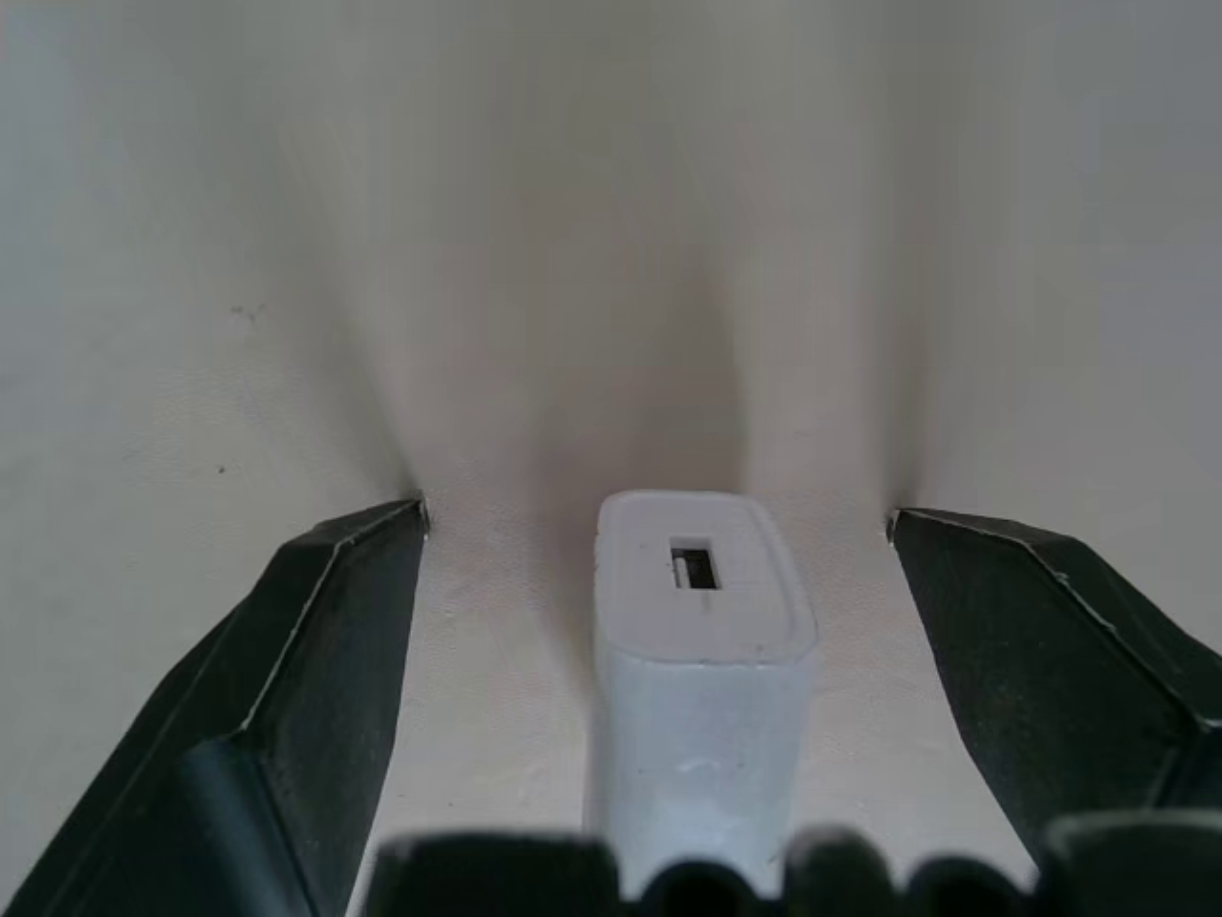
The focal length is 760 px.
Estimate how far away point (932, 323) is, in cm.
9.6
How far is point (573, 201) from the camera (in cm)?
8.8
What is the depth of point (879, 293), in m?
0.094
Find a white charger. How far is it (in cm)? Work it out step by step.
Position in the image: (707, 635)
Opposite edges: (598, 692), (808, 700)
Apparent span = √((808 − 598)² + (700 − 692)²) = 210 px
Physical span ≈ 2.2 cm
Depth = focal length × physical span ÷ apparent span = 760 × 2.2 ÷ 210 = 8.0 cm
